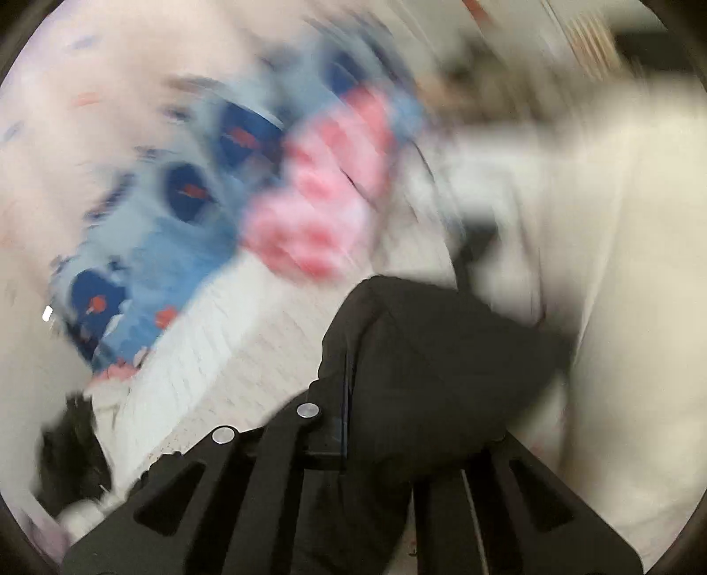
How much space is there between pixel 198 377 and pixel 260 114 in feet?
2.359

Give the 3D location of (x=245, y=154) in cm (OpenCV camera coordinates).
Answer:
(-29.1, -35.6, 63.8)

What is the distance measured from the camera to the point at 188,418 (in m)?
0.460

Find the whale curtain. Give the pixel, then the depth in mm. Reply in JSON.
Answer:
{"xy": [168, 230], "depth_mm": 722}

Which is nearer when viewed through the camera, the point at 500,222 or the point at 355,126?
the point at 500,222

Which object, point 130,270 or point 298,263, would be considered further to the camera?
point 130,270

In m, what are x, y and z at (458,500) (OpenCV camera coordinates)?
(0.024, 0.047, 0.043)

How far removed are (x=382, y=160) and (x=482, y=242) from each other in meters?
0.292

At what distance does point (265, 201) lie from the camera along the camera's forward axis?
1.888 feet

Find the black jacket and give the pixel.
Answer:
(442, 367)

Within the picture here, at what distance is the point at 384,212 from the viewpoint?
495 millimetres

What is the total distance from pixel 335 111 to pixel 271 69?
266 millimetres

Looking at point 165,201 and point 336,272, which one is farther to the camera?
point 165,201

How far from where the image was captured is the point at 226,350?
521 mm

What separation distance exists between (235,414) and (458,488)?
414mm

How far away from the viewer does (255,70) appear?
1.985ft

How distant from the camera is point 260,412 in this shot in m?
0.345

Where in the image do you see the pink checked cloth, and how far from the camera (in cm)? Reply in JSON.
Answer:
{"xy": [318, 195], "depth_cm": 52.9}

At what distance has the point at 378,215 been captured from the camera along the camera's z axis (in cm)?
49.2

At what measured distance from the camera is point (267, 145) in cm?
67.0
